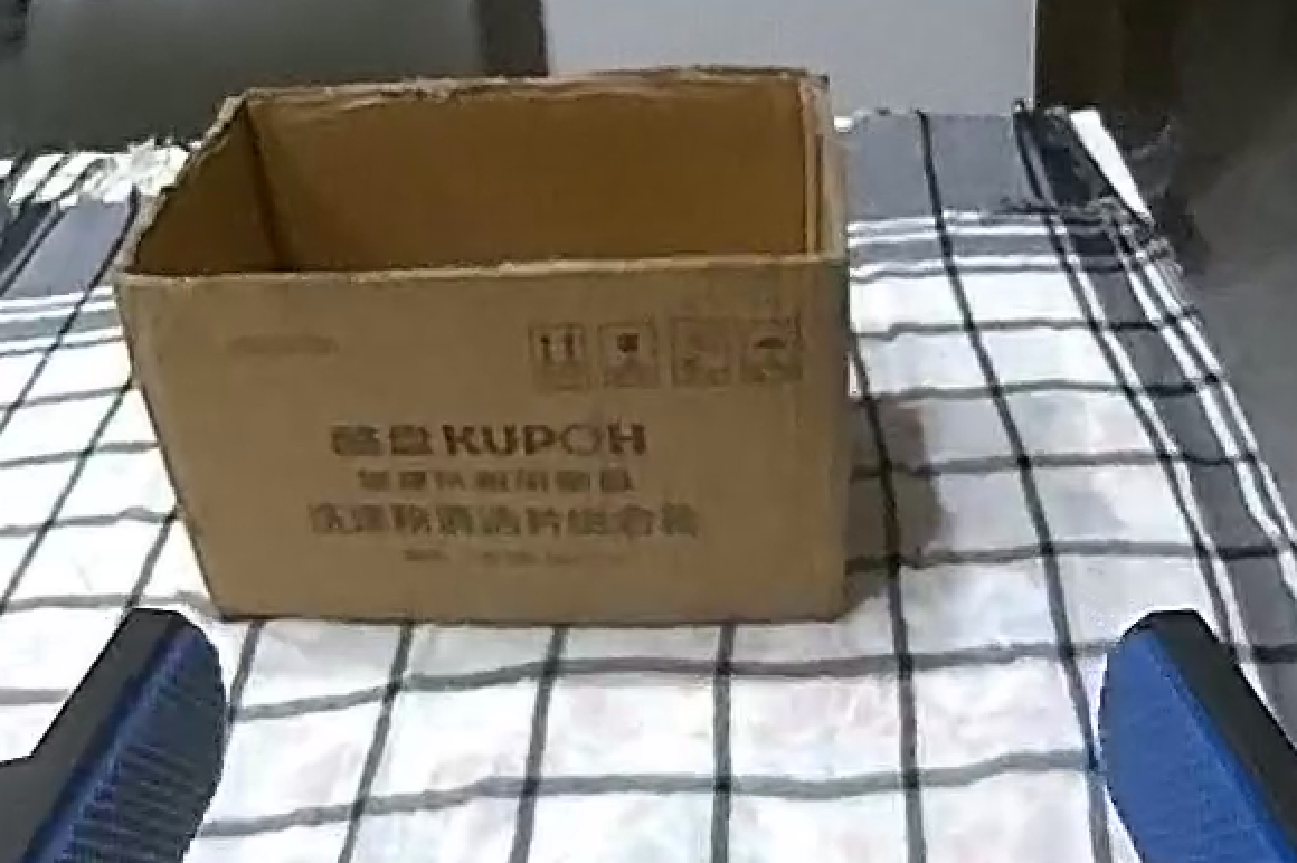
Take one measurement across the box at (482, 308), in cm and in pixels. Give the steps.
Real size ≈ 20.5 cm
Opposite edges: (475, 82), (492, 621)
Apparent size = √((492 − 475)² + (621 − 82)²) = 539 px
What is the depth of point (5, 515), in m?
0.55
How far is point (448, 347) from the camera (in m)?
0.41
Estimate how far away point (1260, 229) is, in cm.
213.4
